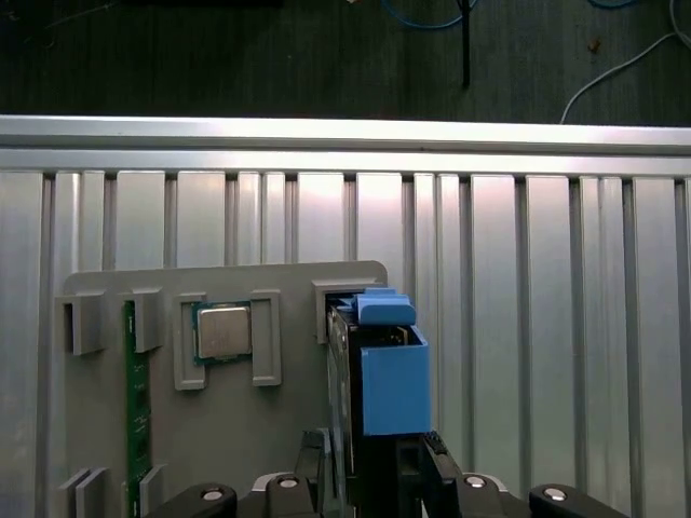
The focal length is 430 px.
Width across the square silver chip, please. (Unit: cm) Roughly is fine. 3 cm
